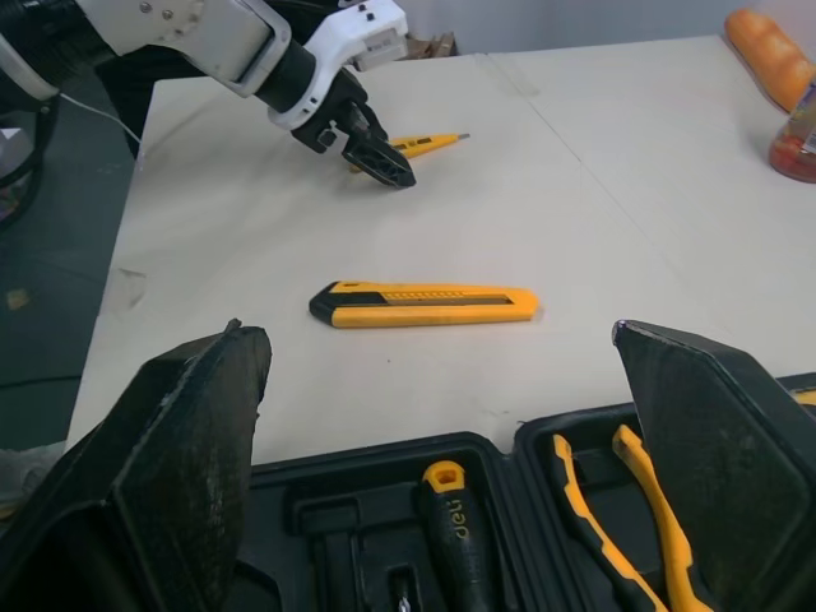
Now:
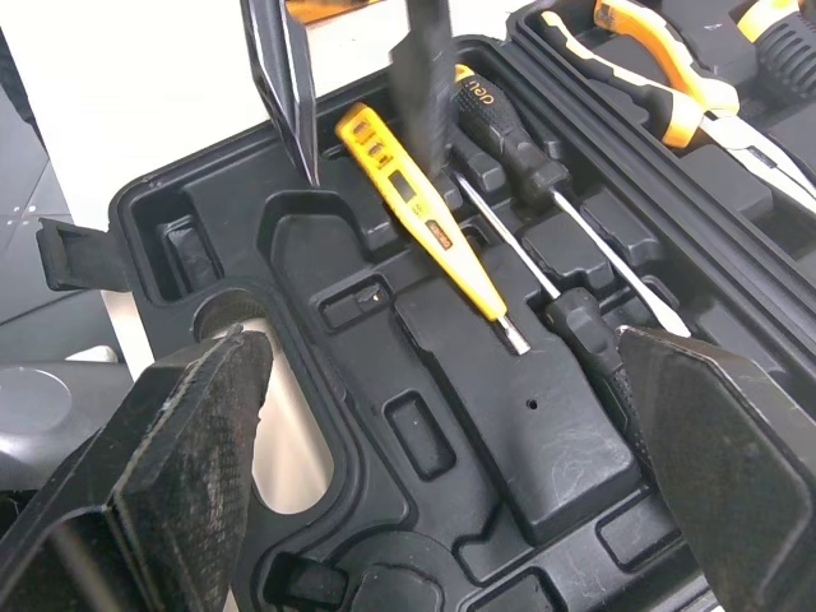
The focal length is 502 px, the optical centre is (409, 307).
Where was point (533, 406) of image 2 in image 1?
out of view
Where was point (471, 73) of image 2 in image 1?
[461, 483]
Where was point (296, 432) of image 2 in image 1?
out of view
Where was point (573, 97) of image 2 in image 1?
[551, 561]
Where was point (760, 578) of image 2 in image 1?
on the gripper
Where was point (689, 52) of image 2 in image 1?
[691, 549]
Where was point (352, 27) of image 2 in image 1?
[387, 352]
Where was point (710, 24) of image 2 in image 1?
hidden
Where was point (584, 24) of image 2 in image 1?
[599, 448]
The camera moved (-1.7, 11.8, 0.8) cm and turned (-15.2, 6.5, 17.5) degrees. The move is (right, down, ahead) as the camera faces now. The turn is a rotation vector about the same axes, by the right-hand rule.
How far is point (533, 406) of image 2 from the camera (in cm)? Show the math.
Match in image 1: out of view, so can't triangulate
Depth by eye ≈ 16.2 cm
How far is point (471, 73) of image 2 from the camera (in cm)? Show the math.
Match in image 1: (461, 483)
Lens distortion: small
Without the rotation = (461, 483) rotated by (15.2, -6.5, -17.5) degrees = (431, 330)
Shift in y = 330 - 73 = 257 px
Pixels from centre = 330 - 307 = 23 px
Depth = (focal length * move down - pixels from centre * move ahead) / shift = (502 * 11.8 - 23 * 0.8) / 257 = (5923.6 - 18.4) / 257 = 5905.2 / 257 = 23.0 cm
